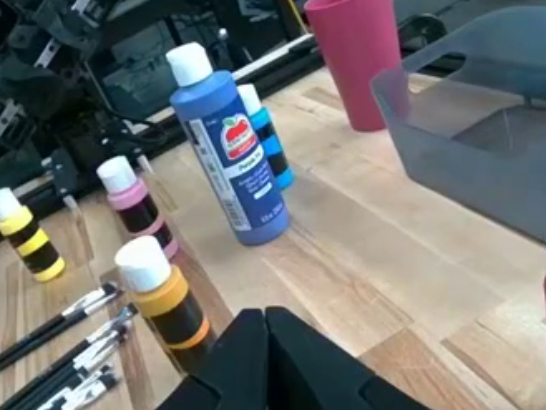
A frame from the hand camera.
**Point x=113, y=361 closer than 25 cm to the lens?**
no

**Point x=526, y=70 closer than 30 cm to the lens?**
no

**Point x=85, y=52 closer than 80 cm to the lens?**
yes

